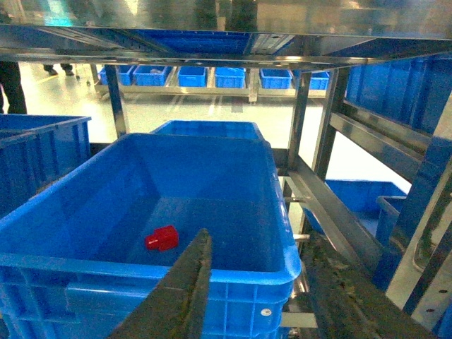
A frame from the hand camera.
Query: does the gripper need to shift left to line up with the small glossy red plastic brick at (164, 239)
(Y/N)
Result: Y.
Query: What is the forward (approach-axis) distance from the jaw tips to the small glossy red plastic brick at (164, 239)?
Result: 0.312 meters.
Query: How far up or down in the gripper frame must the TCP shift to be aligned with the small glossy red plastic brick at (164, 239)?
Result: Down: 0.289 meters.
